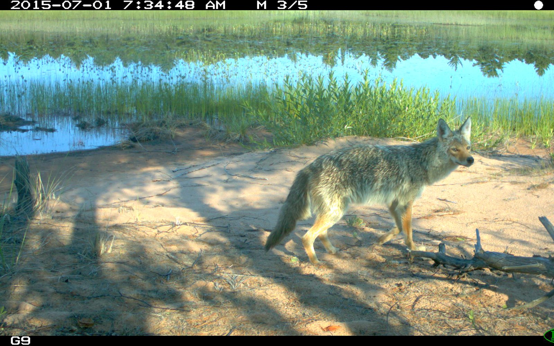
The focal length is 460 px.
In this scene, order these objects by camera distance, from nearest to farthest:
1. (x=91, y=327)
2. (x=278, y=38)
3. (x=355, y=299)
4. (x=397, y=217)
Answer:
(x=91, y=327) < (x=355, y=299) < (x=397, y=217) < (x=278, y=38)

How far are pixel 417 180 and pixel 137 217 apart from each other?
3738 mm

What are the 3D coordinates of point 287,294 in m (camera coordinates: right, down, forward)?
(0.10, 1.13, 4.30)

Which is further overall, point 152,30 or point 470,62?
point 152,30

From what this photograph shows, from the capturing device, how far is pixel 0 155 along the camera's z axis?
11203 mm

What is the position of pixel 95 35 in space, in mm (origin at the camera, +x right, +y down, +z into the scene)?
(-11760, -8912, 29891)

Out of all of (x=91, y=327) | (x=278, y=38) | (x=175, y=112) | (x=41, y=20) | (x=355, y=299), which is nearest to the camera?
(x=91, y=327)

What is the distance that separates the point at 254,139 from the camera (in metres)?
12.5

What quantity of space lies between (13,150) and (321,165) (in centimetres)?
960

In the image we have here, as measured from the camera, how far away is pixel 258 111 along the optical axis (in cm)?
1049

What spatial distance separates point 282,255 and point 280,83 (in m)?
12.8

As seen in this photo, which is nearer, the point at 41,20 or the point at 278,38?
the point at 278,38

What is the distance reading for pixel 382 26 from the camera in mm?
34812

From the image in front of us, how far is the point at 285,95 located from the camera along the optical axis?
38.7 ft

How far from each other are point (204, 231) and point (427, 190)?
3.82 metres

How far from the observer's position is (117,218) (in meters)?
6.33

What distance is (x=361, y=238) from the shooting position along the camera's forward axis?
5.97m

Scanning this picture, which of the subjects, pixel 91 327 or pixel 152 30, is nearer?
pixel 91 327

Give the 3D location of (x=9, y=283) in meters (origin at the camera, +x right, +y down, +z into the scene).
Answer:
(-2.37, 0.98, 4.09)

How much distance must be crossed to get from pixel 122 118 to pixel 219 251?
414 inches

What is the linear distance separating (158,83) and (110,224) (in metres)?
12.1

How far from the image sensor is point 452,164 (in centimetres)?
583

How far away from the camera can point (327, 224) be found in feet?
17.1
